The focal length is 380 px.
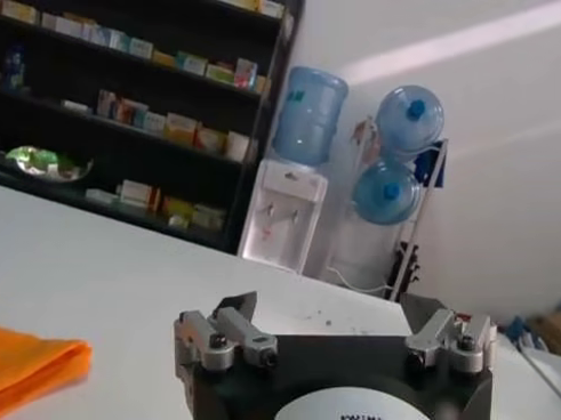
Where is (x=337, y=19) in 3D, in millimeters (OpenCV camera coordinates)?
(278, -917, 1785)

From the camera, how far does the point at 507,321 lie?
198.9cm

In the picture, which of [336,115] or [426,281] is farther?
[426,281]

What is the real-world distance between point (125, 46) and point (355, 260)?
1541 millimetres

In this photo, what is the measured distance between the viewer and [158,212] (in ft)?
6.42

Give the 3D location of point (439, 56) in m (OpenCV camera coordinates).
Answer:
(0.772, -0.746, 1.754)

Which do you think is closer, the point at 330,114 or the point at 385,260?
the point at 330,114

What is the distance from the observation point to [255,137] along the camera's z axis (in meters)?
1.74

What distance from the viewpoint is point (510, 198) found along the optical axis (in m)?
1.85

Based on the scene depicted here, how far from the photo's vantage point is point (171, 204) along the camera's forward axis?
6.426 ft

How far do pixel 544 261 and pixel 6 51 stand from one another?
302.5 centimetres

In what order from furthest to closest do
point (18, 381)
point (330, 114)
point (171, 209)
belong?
point (171, 209) > point (330, 114) > point (18, 381)

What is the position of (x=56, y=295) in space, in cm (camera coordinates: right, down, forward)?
(-25.2, 9.6, 44.3)

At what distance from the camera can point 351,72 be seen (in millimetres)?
1827

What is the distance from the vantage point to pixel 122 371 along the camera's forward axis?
35.2 centimetres

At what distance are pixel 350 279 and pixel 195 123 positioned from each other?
3.743 feet

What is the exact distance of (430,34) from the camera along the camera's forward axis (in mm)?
1739

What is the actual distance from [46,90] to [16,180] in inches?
21.09

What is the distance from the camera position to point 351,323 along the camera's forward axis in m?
0.55

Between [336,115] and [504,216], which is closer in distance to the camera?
[336,115]

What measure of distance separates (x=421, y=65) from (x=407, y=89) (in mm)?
413

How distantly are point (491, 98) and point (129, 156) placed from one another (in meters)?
1.86

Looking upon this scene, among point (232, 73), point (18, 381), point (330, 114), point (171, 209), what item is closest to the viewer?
point (18, 381)
